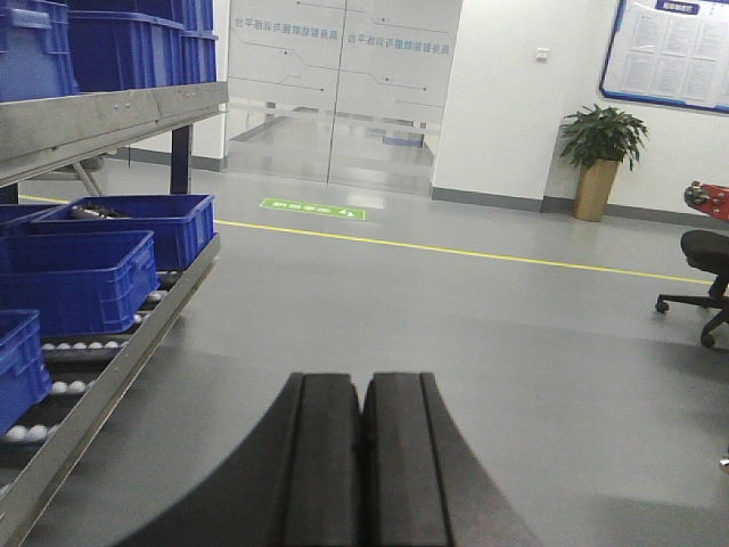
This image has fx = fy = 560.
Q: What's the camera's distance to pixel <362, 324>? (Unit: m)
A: ~2.34 m
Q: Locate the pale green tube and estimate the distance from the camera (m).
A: I can't find the pale green tube in this picture.
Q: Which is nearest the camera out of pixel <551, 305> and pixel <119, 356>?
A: pixel <119, 356>
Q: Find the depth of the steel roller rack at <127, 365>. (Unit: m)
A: ~1.24 m
